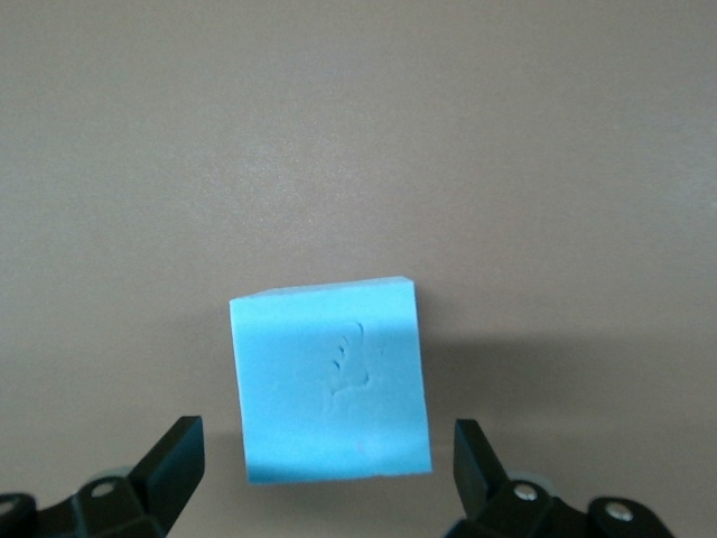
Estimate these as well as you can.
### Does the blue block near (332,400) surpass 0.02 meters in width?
yes

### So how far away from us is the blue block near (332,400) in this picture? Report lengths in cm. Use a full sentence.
Along the camera's viewing axis, the blue block near (332,400) is 13.7 centimeters out.

